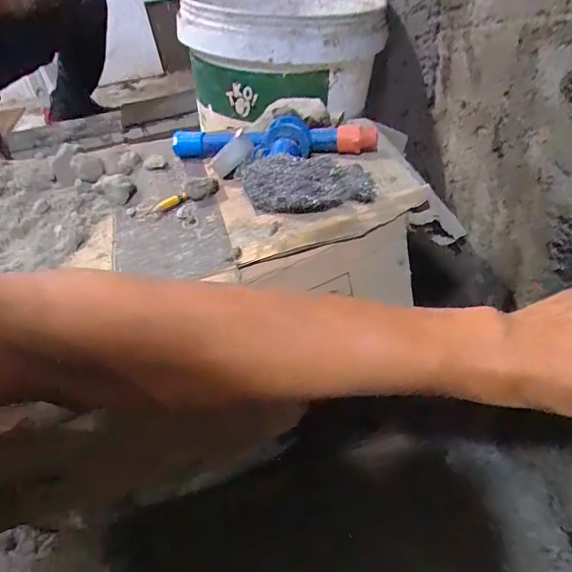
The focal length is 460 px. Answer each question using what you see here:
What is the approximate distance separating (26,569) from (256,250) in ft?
1.667

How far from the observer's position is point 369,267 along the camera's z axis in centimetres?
39.2

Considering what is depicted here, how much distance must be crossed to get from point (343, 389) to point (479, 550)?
0.376m

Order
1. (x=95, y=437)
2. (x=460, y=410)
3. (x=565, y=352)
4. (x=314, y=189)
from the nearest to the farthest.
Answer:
(x=565, y=352)
(x=95, y=437)
(x=314, y=189)
(x=460, y=410)

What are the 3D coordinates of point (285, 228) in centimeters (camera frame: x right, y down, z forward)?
(0.0, -4.6, 36.5)

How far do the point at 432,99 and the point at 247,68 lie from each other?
0.249m

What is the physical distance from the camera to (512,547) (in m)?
0.487

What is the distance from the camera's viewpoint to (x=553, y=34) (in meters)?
0.384

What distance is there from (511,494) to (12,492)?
1.613ft

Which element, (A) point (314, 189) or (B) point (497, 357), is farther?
(A) point (314, 189)

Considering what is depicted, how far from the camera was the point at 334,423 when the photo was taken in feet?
1.976

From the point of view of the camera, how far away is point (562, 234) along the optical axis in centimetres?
32.0

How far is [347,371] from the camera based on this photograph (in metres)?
0.244

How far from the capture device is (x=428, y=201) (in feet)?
1.284

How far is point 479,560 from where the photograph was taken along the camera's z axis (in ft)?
1.595

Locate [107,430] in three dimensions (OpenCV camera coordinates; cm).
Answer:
(-12.9, 10.4, 33.2)

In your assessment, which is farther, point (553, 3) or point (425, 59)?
point (425, 59)

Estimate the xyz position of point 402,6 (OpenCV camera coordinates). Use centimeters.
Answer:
(16.2, -38.8, 63.8)

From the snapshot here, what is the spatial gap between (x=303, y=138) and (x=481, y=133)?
216 mm

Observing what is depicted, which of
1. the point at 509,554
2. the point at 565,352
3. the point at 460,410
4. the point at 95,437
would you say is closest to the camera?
the point at 565,352

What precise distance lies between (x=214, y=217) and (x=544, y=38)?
325mm

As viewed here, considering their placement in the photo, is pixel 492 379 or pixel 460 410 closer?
pixel 492 379

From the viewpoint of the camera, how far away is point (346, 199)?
1.236ft
